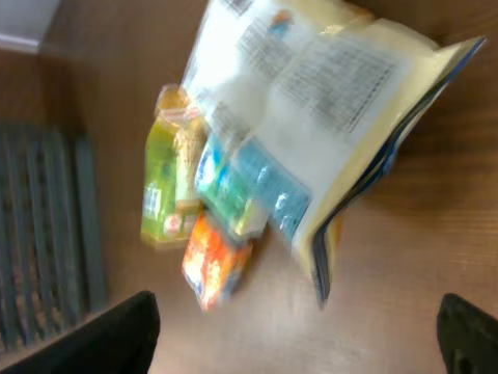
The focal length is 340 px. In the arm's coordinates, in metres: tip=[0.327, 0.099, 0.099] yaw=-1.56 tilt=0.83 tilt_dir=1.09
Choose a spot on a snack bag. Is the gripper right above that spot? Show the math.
Snack bag: at (215, 256)
Going straight down, the gripper lands at: (445, 243)
Gap right in the picture: about -0.173 m
Gap up in the picture: about -0.036 m
Picture right, in the arm's axes = (cos(yaw), sin(yaw)) = (cos(-1.56), sin(-1.56)) = (0.011, -1.000)
Picture up, in the arm's axes = (-sin(yaw), cos(yaw)) = (1.000, 0.011)
Move = gap right * picture right + gap up * picture up = -0.173 * (0.011, -1.000) + (-0.036) * (1.000, 0.011) = (-0.038, 0.173) m
Goal = tip + move = (0.327, 0.099) + (-0.038, 0.173) = (0.289, 0.272) m
Distance to move = sqrt((-0.038)^2 + 0.173^2) = 0.177 m
Lined up (within 0.02 m)? 0.177 >= 0.02, so no
